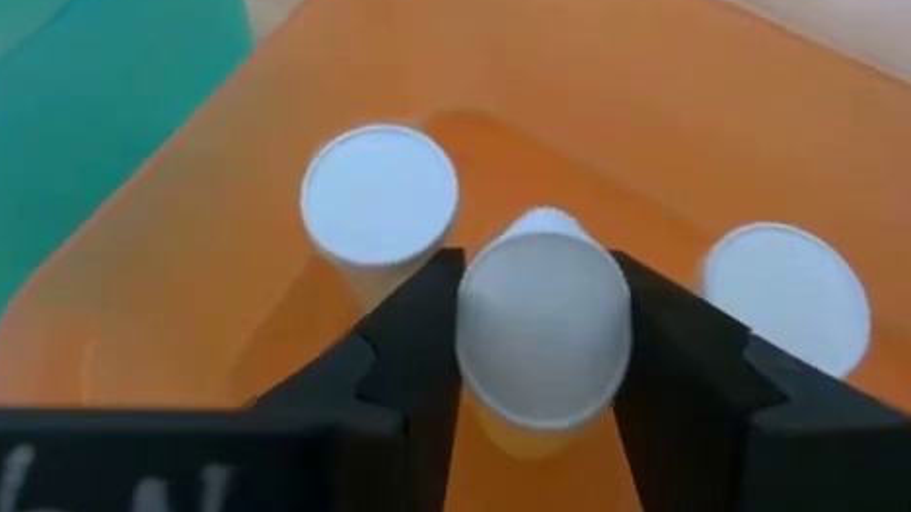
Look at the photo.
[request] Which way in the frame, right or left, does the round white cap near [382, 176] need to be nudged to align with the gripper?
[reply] Right
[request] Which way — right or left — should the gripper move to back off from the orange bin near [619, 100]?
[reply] Left
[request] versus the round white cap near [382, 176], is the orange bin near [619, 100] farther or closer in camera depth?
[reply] Farther
